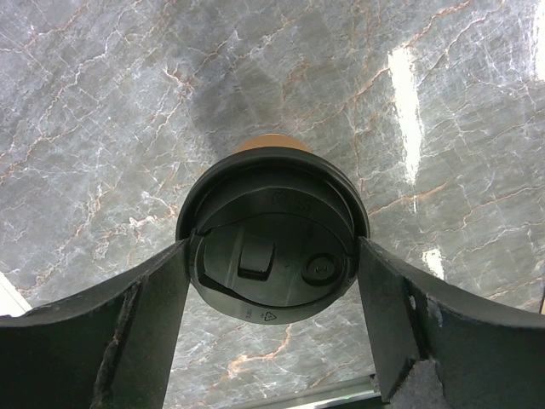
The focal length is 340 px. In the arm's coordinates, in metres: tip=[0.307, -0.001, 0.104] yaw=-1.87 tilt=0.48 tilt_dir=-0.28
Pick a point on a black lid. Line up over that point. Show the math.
Black lid: at (273, 219)
Spot straight below the gripper: (273, 247)
Error right in the picture ≈ 0.000 m
Error up in the picture ≈ 0.019 m
Picture right, in the arm's axes = (cos(yaw), sin(yaw)) = (cos(-1.87), sin(-1.87)) = (-0.295, -0.956)
Picture up, in the arm's axes = (-sin(yaw), cos(yaw)) = (0.956, -0.295)
Move = error right · picture right + error up · picture up = 0.000 · (-0.295, -0.956) + 0.019 · (0.956, -0.295) = (0.018, -0.006) m
New position = tip + move = (0.307, -0.001) + (0.018, -0.006) = (0.325, -0.007) m
Distance to move = √(0.018² + (-0.006)²) = 0.019 m
Already lined up (within 0.02 m)? 0.019 < 0.02, so yes
